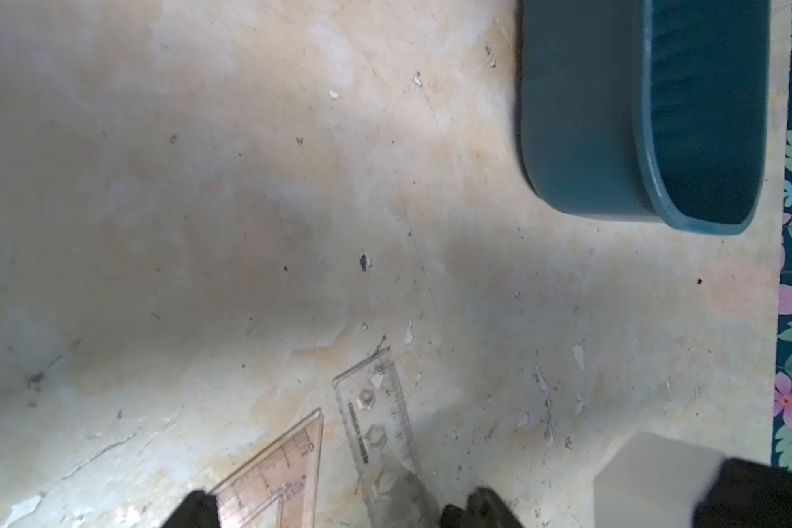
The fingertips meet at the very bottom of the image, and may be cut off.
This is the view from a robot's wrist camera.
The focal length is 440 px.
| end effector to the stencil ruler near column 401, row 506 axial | 6 centimeters. |
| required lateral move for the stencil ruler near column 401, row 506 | Right. |
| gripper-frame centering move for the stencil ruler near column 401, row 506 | Right by 2 centimeters, then down by 9 centimeters. |
